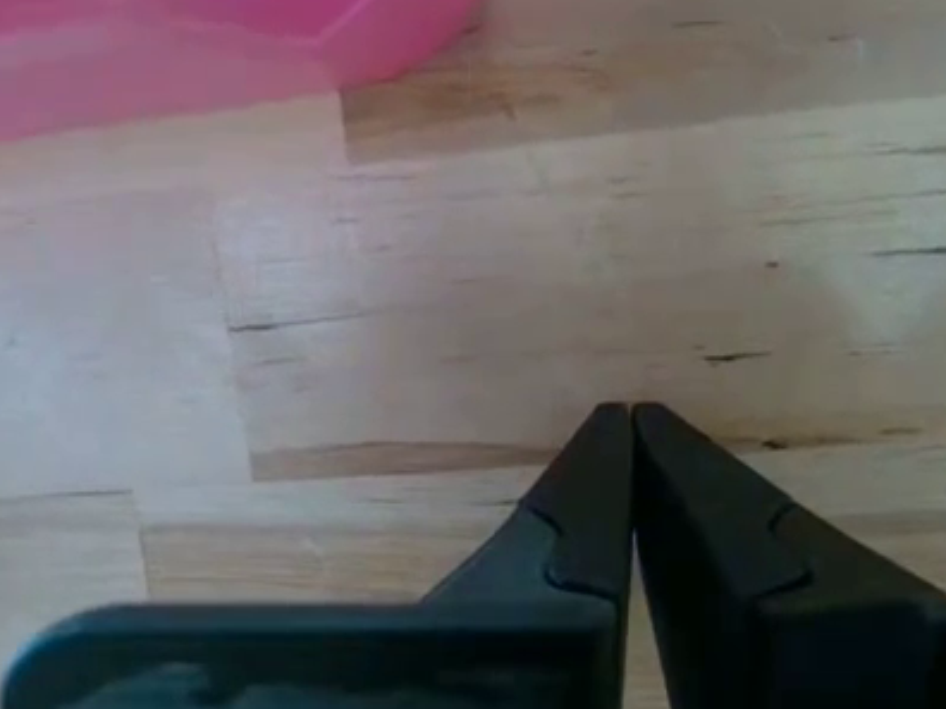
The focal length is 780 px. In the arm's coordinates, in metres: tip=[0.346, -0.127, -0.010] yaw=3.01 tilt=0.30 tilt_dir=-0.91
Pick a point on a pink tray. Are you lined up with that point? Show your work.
Pink tray: pixel (29, 1)
Going straight down, the gripper lands at: (644, 425)
Offset right in the picture ≈ -0.094 m
Offset up in the picture ≈ 0.061 m
Picture right, in the arm's axes = (cos(yaw), sin(yaw)) = (cos(3.01), sin(3.01)) = (-0.991, 0.131)
Picture up, in the arm's axes = (-sin(yaw), cos(yaw)) = (-0.131, -0.991)
Move = offset right × picture right + offset up × picture up = -0.094 × (-0.991, 0.131) + 0.061 × (-0.131, -0.991) = (0.085, -0.073) m
Target = tip + move = (0.346, -0.127) + (0.085, -0.073) = (0.431, -0.200) m
Distance to move = √(0.085² + (-0.073)²) = 0.112 m
Lined up (within 0.02 m)? 0.112 ≥ 0.02, so no
